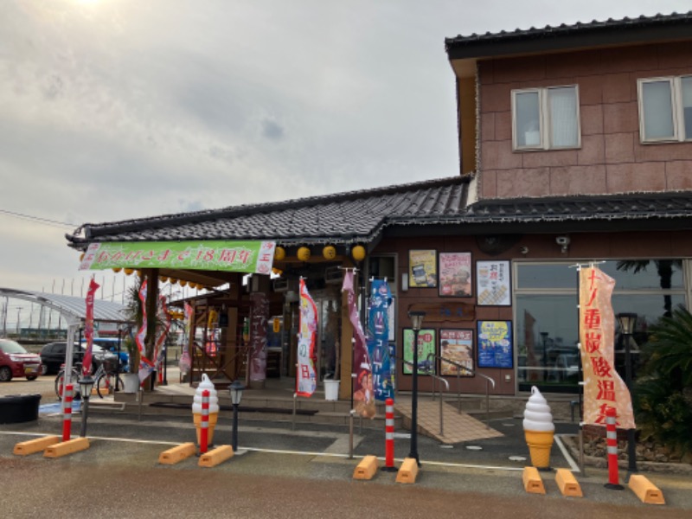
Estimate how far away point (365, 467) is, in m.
6.65
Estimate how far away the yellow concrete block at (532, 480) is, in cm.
624.2
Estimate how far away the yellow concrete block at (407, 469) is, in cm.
659.4
